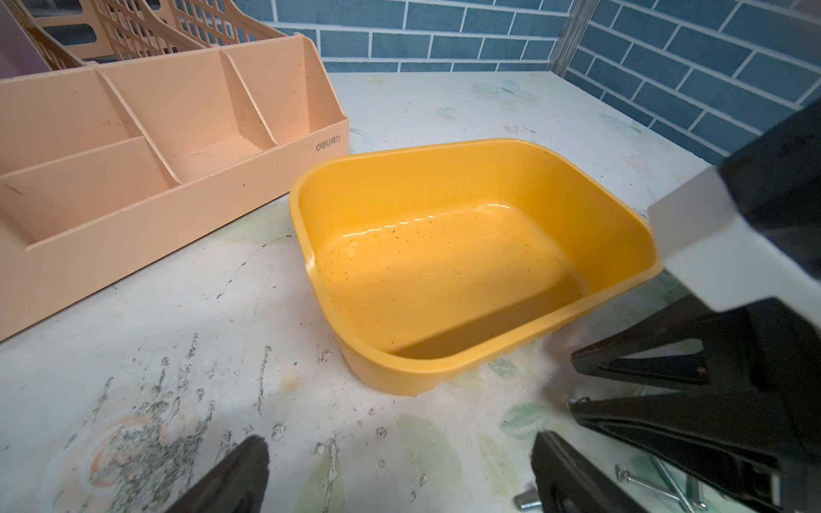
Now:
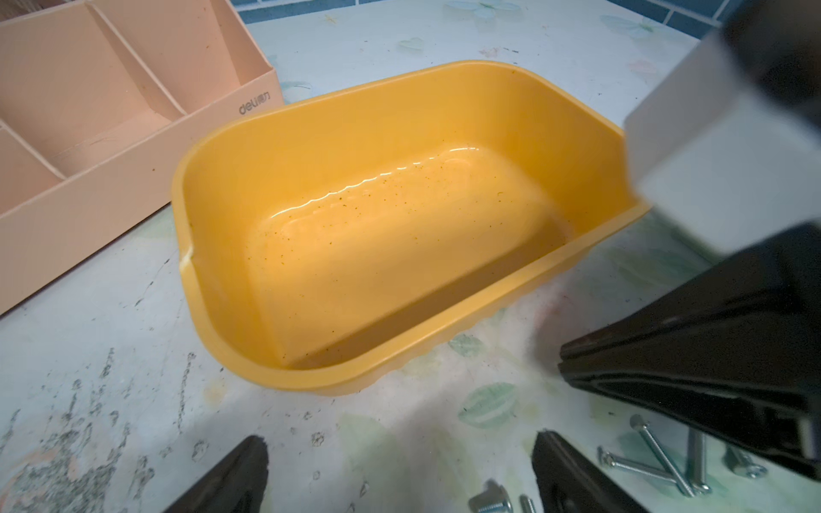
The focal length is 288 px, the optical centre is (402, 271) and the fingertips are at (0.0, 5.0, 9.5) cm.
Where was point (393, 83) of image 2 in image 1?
[452, 147]
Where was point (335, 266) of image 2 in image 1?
[391, 287]
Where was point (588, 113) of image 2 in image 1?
[604, 193]
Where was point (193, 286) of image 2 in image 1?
[319, 284]
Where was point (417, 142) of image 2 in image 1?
[460, 195]
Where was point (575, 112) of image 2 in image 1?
[594, 190]
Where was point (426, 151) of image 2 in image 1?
[465, 203]
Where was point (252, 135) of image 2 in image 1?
[344, 171]
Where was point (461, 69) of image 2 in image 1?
[504, 145]
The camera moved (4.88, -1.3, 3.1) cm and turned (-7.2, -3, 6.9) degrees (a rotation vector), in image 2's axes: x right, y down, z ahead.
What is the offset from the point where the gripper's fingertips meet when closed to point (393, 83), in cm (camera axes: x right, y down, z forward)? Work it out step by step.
Match in image 1: (452, 147)
Lens distortion: small
Without the rotation = (452, 147) rotated by (7.2, 3, -6.9) degrees = (453, 93)
Parallax in x = 453 - 393 = 60 px
Pixels from centre = 453 - 402 = 51 px
Depth = (focal length * move right - pixels from centre * move ahead) / parallax = (288 * 4.88 - 51 * 3.1) / 60 = (1405.44 - 158.1) / 60 = 1247.34 / 60 = 20.8 cm
Right of the camera ≈ -0.7 cm
Down from the camera ≈ -12.8 cm
Offset = (right, down, depth) - fingertips = (-0.7, -12.8, 20.8) - (0.0, 5.0, 9.5) = (-0.7, -17.8, 11.3) cm
Would closing now pinch that exact spot? no
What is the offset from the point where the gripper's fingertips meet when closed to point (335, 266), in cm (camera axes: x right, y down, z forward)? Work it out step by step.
Match in image 1: (391, 287)
Lens distortion: small
Without the rotation = (391, 287) rotated by (7.2, 3, -6.9) degrees = (406, 251)
Parallax in x = 406 - 335 = 71 px
Pixels from centre = 406 - 402 = 4 px
Depth = (focal length * move right - pixels from centre * move ahead) / parallax = (288 * 4.88 - 4 * 3.1) / 71 = (1405.44 - 12.4) / 71 = 1393.04 / 71 = 19.6 cm
Right of the camera = (x - centre x) * depth / focal length = (335 - 402) * 19.6 / 288 = -4.6 cm
Down from the camera = (y - centre y) * depth / focal length = (266 - 271) * 19.6 / 288 = -0.3 cm
Offset = (right, down, depth) - fingertips = (-4.6, -0.3, 19.6) - (0.0, 5.0, 9.5) = (-4.6, -5.3, 10.1) cm
Would closing now pinch that exact spot? no
